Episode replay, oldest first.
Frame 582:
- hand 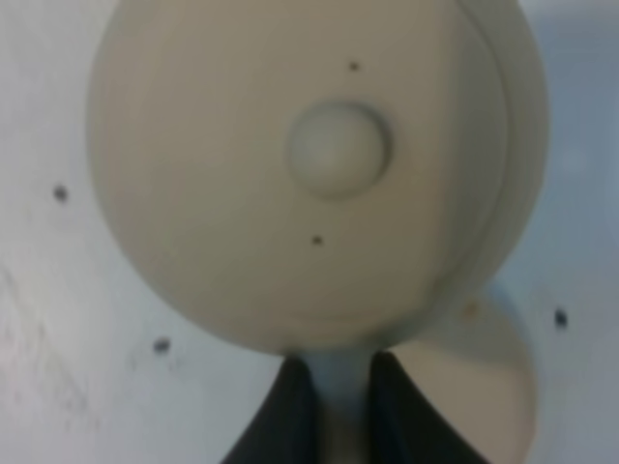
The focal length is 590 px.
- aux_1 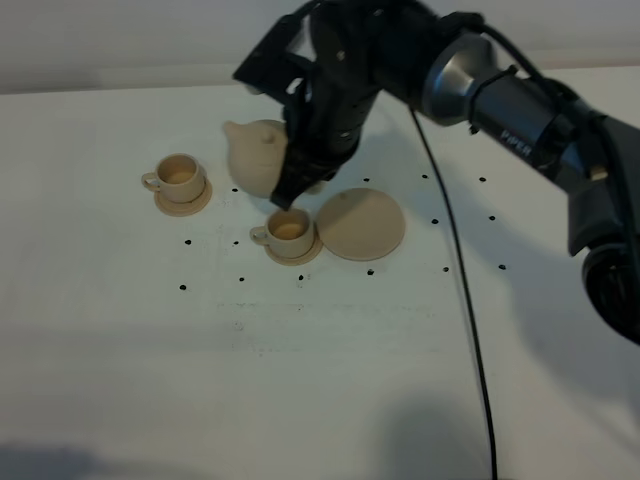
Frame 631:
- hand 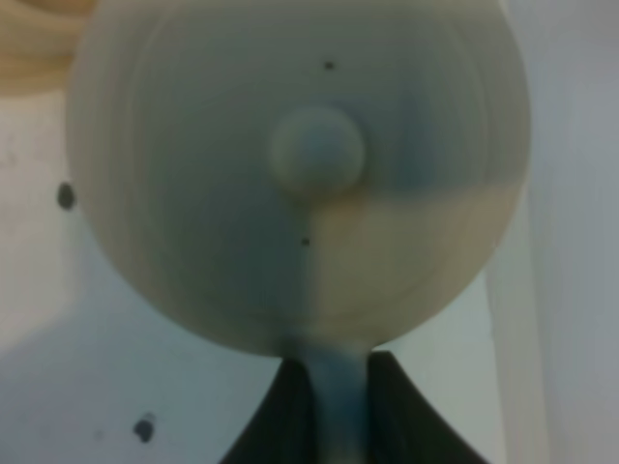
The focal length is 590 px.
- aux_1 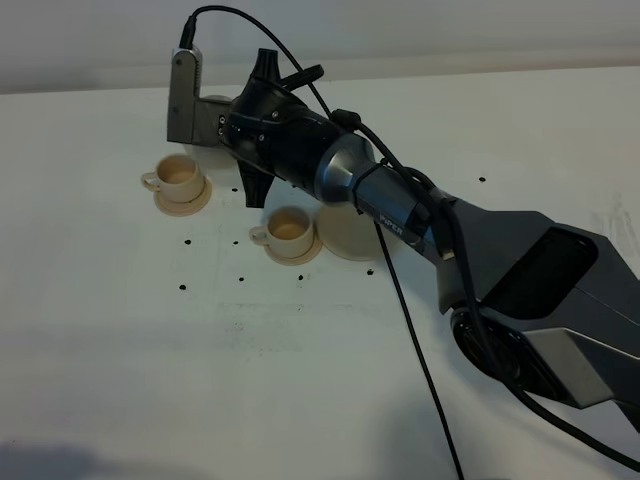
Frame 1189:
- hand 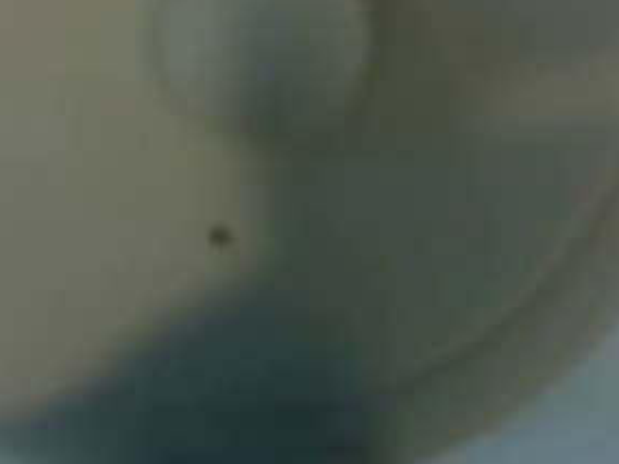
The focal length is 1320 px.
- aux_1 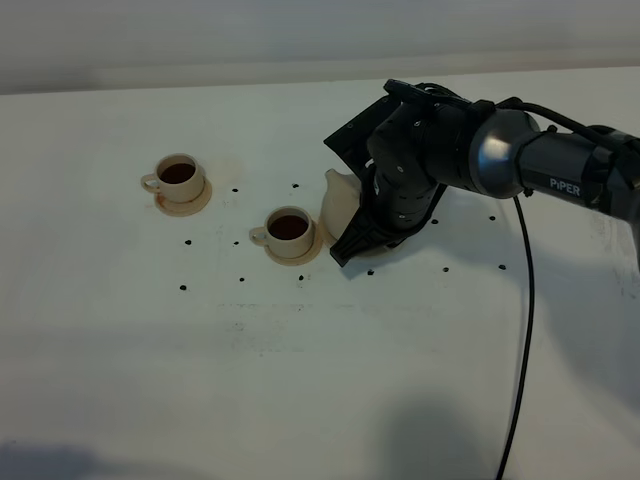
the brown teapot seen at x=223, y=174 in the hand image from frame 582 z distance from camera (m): 0.161
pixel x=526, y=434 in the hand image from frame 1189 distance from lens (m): 0.173
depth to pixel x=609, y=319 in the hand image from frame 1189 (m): 0.165
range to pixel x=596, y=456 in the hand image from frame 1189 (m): 0.176
